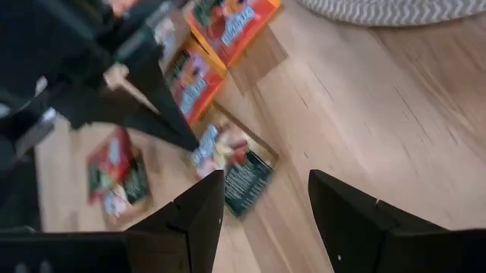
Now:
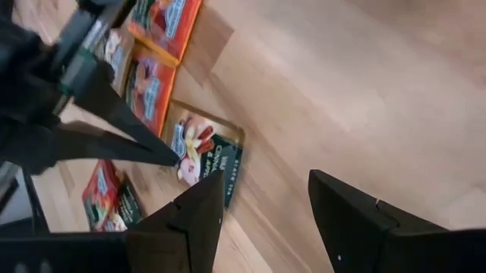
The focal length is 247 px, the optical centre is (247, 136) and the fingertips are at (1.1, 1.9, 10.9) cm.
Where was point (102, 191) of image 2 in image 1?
[111, 160]
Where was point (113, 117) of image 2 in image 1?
[154, 96]
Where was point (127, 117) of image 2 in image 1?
[167, 99]
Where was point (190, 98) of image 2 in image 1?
[231, 105]
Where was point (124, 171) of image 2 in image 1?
[140, 148]
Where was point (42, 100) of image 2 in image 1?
[99, 67]
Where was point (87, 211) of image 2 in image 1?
[89, 174]
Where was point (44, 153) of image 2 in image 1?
[86, 112]
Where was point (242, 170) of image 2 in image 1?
[264, 189]
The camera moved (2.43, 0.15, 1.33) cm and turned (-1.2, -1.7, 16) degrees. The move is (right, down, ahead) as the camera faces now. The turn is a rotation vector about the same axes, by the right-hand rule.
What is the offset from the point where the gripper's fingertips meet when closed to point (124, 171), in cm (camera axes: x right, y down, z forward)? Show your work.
Same point in image 1: (140, 148)
Lens distortion: small
With the camera's turn undone = (140, 148) rotated by (1.2, 1.7, -16) degrees = (155, 170)
Shift in x = 155 - 124 = 31 px
Pixels from centre = 155 - 247 = -92 px
Depth = (focal length * move right - pixels from centre * move ahead) / shift = (247 * 2.43 - (-92) * 1.33) / 31 = (600.21 - (-122.36)) / 31 = 722.57 / 31 = 23.3 cm
Right of the camera = (x - centre x) * depth / focal length = (124 - 247) * 23.3 / 247 = -11.6 cm
Down from the camera = (y - centre y) * depth / focal length = (171 - 136) * 23.3 / 247 = 3.3 cm
Offset = (right, down, depth) - fingertips = (-11.6, 3.3, 23.3) - (1.1, 1.9, 10.9) = (-12.7, 1.4, 12.4) cm
Between the fingers? no
